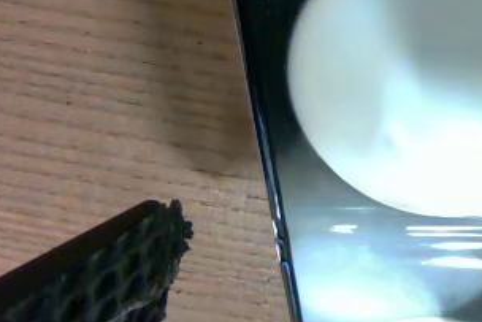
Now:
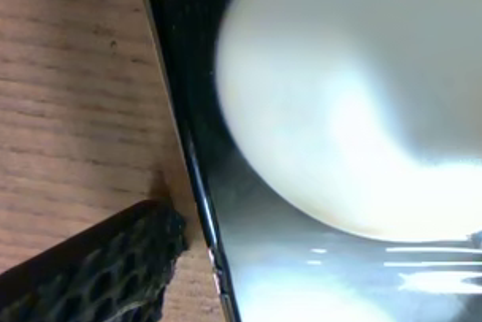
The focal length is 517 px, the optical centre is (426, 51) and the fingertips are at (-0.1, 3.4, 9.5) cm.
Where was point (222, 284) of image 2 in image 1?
[283, 253]
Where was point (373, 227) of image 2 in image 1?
[415, 204]
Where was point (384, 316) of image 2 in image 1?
[421, 286]
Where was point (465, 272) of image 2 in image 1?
out of view
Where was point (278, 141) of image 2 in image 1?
[337, 126]
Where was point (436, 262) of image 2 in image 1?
[467, 237]
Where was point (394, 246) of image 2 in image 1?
[431, 221]
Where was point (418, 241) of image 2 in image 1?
[452, 217]
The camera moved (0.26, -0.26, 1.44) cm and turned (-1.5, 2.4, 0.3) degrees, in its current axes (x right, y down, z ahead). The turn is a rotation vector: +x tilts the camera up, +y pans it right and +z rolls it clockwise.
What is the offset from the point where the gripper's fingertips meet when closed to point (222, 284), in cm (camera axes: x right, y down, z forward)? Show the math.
Same point in image 1: (283, 253)
Lens distortion: small
With the camera's turn undone = (283, 253) rotated by (1.5, -2.4, -0.3) degrees = (262, 241)
Parallax in y = 241 - 284 = -43 px
Pixels from centre = 241 - 51 = 190 px
Depth = (focal length * move down - pixels from centre * move ahead) / parallax = (517 * (-0.26) - 190 * 1.44) / (-43) = (-134.42 - 273.6) / (-43) = -408.02 / (-43) = 9.5 cm
Right of the camera = (x - centre x) * depth / focal length = (222 - 426) * 9.5 / 517 = -3.7 cm
Down from the camera = (y - centre y) * depth / focal length = (284 - 51) * 9.5 / 517 = 4.3 cm
Offset = (right, down, depth) - fingertips = (-3.7, 4.3, 9.5) - (-0.1, 3.4, 9.5) = (-3.6, 0.9, 0.0) cm
Between the fingers? maybe
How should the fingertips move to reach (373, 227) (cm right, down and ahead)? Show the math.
Same point in image 1: (415, 204)
Lens distortion: small
With the camera's turn undone = (415, 204) rotated by (1.5, -2.4, -0.3) degrees = (394, 190)
Parallax in y = 190 - 227 = -37 px
Pixels from centre = 190 - 51 = 139 px
Depth = (focal length * move down - pixels from centre * move ahead) / parallax = (517 * (-0.26) - 139 * 1.44) / (-37) = (-134.42 - 200.16) / (-37) = -334.58 / (-37) = 9.0 cm
Right of the camera = (x - centre x) * depth / focal length = (373 - 426) * 9.0 / 517 = -0.9 cm
Down from the camera = (y - centre y) * depth / focal length = (227 - 51) * 9.0 / 517 = 3.1 cm
Offset = (right, down, depth) - fingertips = (-0.9, 3.1, 9.0) - (-0.1, 3.4, 9.5) = (-0.8, -0.3, -0.5) cm
Between the fingers? yes
